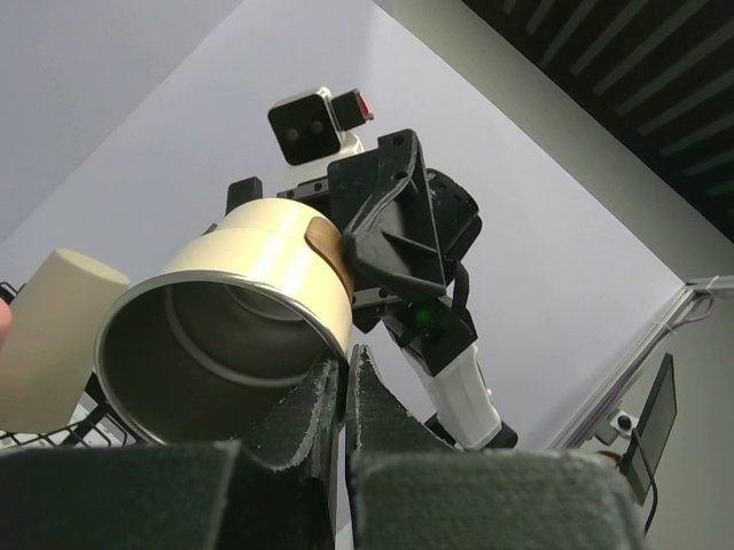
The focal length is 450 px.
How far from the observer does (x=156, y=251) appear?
85.0 centimetres

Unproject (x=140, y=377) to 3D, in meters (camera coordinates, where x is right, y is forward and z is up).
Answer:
(-0.085, 0.161, -0.036)

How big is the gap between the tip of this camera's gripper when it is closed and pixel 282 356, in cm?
6.1

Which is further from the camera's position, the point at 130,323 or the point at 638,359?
the point at 638,359

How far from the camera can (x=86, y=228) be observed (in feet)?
2.791

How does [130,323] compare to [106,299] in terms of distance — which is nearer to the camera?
[130,323]

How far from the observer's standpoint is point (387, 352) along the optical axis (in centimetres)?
81.8

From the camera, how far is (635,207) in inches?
85.59

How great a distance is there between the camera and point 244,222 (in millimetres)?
164

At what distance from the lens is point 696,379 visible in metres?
1.941

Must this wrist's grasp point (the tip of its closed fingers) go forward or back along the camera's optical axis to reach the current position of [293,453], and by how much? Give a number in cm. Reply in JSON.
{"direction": "back", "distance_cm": 8.0}

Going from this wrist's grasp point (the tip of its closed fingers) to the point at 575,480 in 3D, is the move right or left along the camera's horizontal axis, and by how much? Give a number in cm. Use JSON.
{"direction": "right", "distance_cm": 2.3}

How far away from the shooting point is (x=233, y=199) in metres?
0.279

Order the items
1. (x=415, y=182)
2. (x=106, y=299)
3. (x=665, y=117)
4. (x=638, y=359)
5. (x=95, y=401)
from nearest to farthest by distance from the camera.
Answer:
(x=415, y=182) → (x=106, y=299) → (x=95, y=401) → (x=638, y=359) → (x=665, y=117)

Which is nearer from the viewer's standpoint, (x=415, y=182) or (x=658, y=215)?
(x=415, y=182)

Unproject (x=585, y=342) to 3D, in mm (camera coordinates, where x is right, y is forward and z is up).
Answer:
(395, 832, -119)

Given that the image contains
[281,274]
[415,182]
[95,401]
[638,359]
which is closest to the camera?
[281,274]

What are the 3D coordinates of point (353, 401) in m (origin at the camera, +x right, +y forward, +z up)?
(-0.004, 0.097, -0.027)

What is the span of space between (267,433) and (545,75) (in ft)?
8.377

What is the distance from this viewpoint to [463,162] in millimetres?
846

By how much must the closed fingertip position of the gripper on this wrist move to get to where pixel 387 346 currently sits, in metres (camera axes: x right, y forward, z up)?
(0.032, 0.670, -0.100)

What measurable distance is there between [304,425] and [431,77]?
88.5 centimetres

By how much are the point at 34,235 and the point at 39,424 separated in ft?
2.218

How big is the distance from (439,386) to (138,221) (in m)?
0.699

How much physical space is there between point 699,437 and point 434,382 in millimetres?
2102

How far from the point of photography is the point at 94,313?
1.138ft

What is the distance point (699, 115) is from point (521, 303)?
1762 mm
